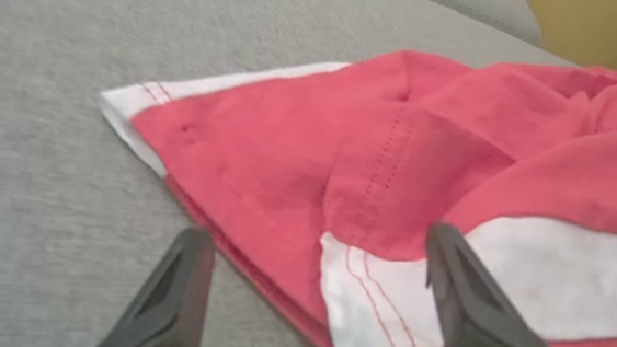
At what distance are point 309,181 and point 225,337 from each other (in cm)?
5.3

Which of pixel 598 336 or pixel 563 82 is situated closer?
pixel 598 336

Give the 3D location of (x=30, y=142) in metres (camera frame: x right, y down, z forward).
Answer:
(-0.072, -0.008, 0.140)

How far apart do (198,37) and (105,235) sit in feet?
0.331

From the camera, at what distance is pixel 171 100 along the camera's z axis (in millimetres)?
163

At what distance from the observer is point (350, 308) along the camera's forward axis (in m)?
0.130

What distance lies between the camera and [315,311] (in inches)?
5.42

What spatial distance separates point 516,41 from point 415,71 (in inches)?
9.74

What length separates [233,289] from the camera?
5.42 inches

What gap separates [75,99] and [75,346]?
7.5cm

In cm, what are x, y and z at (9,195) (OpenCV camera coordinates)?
(-7.1, 0.5, 12.7)

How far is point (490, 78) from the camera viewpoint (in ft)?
0.748

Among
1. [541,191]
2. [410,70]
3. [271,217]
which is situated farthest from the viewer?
[410,70]

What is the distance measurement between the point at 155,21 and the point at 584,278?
174mm

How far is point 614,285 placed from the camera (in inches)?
6.86

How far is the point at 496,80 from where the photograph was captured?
0.229 m

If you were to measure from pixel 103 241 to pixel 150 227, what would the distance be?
0.013 m

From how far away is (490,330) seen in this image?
0.256 feet

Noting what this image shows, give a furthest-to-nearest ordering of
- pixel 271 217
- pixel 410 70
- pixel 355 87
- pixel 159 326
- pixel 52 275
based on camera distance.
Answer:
pixel 410 70 → pixel 355 87 → pixel 271 217 → pixel 52 275 → pixel 159 326

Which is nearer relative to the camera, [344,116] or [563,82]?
[344,116]

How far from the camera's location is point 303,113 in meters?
0.179

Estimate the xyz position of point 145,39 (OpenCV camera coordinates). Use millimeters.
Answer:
(-57, -47, 191)

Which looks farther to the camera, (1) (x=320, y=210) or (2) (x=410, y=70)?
(2) (x=410, y=70)
